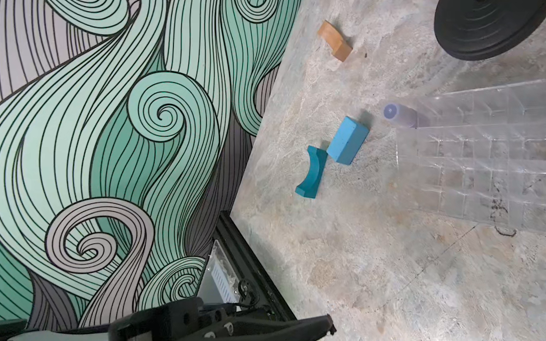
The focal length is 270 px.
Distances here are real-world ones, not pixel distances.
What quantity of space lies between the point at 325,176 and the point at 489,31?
0.25 metres

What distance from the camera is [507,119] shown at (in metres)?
0.22

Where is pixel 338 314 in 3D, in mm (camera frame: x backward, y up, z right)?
(-371, -183, 92)

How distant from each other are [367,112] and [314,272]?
0.23 meters

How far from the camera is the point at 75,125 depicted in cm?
49.1

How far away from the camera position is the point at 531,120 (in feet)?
0.67

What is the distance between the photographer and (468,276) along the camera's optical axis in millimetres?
241

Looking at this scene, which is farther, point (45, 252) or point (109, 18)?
point (45, 252)

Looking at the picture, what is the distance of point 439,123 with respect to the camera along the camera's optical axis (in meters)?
0.27

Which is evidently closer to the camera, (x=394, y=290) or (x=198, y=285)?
(x=394, y=290)

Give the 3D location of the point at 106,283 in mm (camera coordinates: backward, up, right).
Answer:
(-629, -216, -337)

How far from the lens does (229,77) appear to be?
578 millimetres

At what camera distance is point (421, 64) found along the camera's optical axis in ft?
0.96

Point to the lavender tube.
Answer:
[401,116]

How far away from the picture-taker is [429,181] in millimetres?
277

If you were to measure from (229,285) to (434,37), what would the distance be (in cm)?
56.0

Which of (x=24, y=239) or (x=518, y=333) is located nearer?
(x=518, y=333)

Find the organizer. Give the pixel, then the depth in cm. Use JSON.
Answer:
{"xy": [504, 155], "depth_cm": 22.0}

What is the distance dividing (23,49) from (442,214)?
0.59 meters
